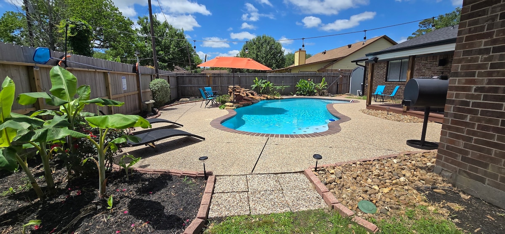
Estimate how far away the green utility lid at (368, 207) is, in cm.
235.0
